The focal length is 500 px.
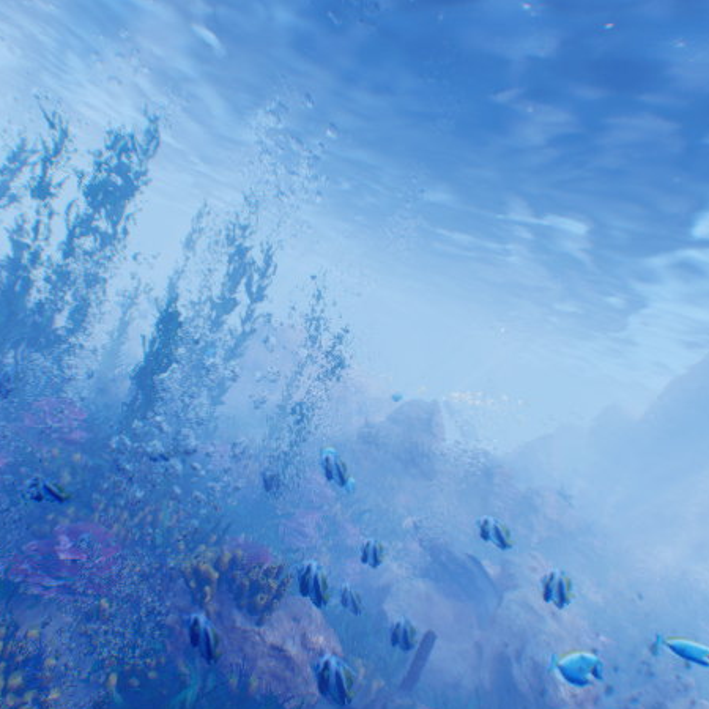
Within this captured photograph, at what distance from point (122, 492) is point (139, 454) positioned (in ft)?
4.48

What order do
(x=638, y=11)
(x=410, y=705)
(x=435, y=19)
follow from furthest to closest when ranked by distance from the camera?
(x=435, y=19) → (x=638, y=11) → (x=410, y=705)

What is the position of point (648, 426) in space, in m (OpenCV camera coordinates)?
(17.32, 4.38, 31.33)

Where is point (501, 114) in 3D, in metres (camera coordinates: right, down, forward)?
(3.80, -6.29, 13.96)

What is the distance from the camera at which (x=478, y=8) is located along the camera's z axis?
10.5 metres

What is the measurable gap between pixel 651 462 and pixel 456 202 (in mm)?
20120

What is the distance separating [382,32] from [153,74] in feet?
40.7

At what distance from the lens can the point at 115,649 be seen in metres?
6.46

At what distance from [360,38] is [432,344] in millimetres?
58279

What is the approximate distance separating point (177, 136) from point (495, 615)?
27.9 m

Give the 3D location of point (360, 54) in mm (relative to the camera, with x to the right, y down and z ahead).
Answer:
(71, -7797, 13595)

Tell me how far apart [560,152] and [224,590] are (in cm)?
1400

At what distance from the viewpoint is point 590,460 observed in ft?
111

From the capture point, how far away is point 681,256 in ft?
61.1

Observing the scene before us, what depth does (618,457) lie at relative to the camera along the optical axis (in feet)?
108

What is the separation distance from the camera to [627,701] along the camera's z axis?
1191cm

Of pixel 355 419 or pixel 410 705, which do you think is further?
pixel 355 419

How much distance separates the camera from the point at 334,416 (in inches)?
1052

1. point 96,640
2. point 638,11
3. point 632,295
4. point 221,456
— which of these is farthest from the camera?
point 632,295

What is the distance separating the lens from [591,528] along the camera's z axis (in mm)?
21541

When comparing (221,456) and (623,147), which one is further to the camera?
(221,456)

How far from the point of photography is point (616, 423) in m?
33.7
